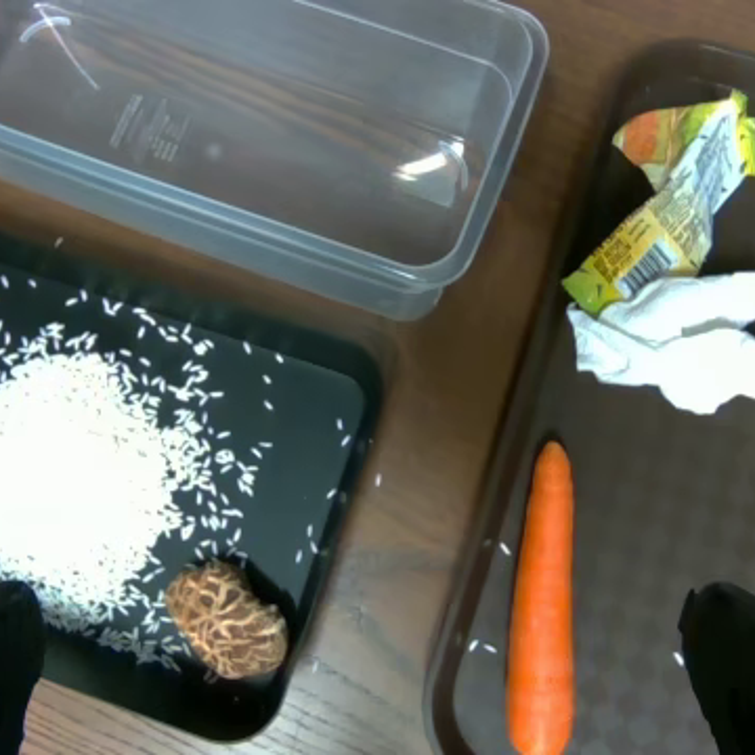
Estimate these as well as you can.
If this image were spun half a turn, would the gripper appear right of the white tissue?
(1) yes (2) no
1
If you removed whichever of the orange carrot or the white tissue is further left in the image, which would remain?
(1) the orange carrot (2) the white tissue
2
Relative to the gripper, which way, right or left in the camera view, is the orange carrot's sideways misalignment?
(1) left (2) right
2
